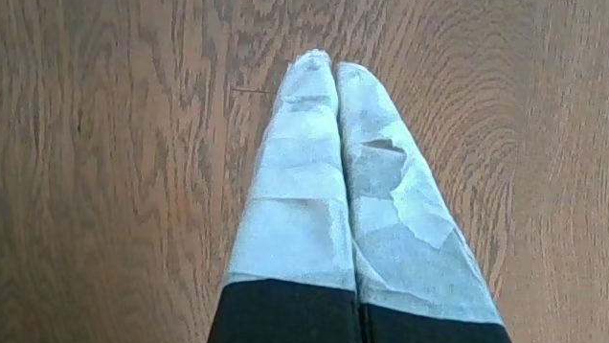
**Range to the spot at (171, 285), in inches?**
23.2 in

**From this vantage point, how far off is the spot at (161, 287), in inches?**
23.2 in

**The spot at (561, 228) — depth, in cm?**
60.2 cm

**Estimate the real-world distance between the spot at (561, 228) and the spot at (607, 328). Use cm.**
11.3 cm

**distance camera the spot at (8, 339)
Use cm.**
59.1 cm

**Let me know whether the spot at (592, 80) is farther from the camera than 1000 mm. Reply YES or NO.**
NO

